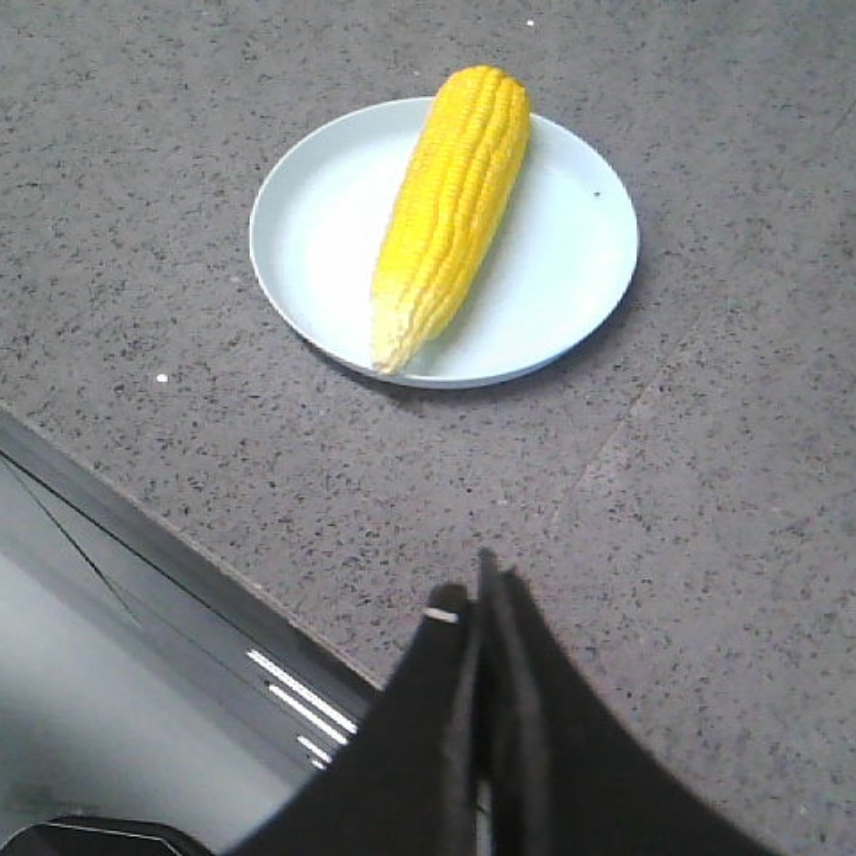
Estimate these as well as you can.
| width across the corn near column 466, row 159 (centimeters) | 4.7 |
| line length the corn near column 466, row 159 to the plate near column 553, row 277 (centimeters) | 6.9 |
